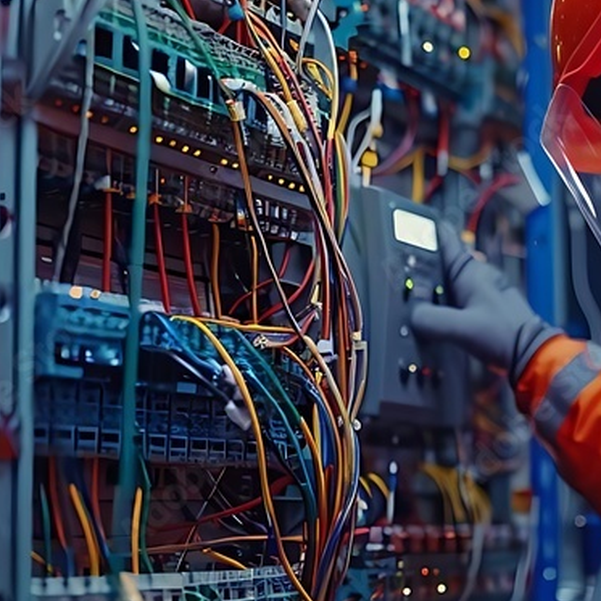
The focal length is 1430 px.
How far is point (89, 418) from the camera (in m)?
0.943
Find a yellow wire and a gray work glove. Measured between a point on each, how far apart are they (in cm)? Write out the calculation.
Yellow wire: at (260, 464), depth ≈ 104.6 cm
Gray work glove: at (480, 311), depth ≈ 127.8 cm
Gap in the image plane ≈ 21.8 cm
Depth gap = 127.8 - 104.6 = 23.2 cm
Total distance = sqrt(gap in the image plane^2 + depth gap^2) = sqrt(21.8^2 + 23.2^2) = 31.8 cm
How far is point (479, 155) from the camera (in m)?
1.476
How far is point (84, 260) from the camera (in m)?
1.031
